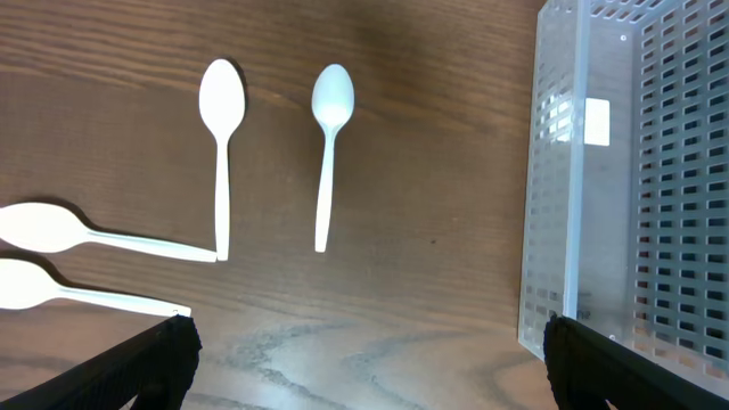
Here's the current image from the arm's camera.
Suppose a grasp at the current spot misses the white plastic spoon at (x=29, y=286). Seen from the camera, which side of the empty grasp is the white plastic spoon at (x=29, y=286) on, left or right?
left
If the white plastic spoon at (x=29, y=286) were removed, would the number of items to the left of the gripper, from the camera's view, go down?
yes
Drag the container at (x=627, y=271) horizontally toward the nearest side edge of the frame. Which of its sides is at the back, right or left?
left
